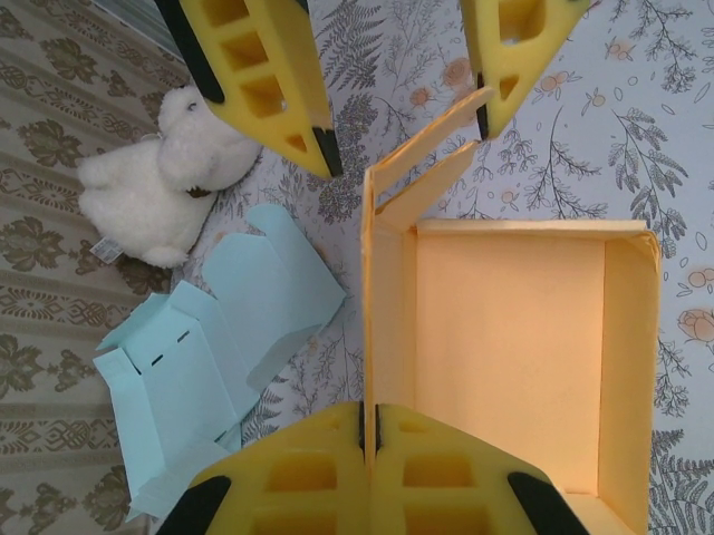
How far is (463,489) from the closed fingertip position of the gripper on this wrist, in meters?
0.036

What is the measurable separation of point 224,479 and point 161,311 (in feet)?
1.674

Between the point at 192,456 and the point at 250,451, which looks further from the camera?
the point at 192,456

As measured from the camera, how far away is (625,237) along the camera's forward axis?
197mm

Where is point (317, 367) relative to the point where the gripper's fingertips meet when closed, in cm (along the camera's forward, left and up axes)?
(30.7, 4.2, -5.7)

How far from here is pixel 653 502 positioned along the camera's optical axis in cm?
23.4

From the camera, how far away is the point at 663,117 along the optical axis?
27.7cm

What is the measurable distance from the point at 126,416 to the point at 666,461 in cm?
51.0

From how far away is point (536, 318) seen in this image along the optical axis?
0.727 feet

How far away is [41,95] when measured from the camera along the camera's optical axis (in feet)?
1.835

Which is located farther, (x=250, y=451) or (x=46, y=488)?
(x=46, y=488)

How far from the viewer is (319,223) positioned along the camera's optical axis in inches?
17.57

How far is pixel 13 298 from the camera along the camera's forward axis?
47.7 centimetres

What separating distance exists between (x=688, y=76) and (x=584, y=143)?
69 millimetres

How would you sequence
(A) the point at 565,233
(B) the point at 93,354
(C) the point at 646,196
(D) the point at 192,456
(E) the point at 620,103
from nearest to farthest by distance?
1. (A) the point at 565,233
2. (C) the point at 646,196
3. (E) the point at 620,103
4. (D) the point at 192,456
5. (B) the point at 93,354

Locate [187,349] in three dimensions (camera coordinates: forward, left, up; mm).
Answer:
(520, 207, -98)

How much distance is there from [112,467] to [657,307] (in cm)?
57.6

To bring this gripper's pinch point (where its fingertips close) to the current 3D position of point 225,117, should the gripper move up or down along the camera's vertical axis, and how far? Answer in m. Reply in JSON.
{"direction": "up", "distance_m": 0.075}

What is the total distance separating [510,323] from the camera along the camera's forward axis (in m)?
0.224

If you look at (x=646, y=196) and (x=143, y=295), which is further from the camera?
(x=143, y=295)

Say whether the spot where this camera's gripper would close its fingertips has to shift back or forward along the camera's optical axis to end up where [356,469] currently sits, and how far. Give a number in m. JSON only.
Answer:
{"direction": "back", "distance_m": 0.028}

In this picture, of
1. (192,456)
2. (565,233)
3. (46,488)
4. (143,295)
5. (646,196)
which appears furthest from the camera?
(143,295)

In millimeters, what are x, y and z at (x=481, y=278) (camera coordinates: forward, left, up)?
(225, -62, -5)

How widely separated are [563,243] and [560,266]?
0.012m

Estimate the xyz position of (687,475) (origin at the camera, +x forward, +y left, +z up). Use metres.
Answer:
(0.228, -0.173, -0.110)

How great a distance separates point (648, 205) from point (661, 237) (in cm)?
2.2

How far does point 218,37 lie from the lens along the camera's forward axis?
0.107 meters
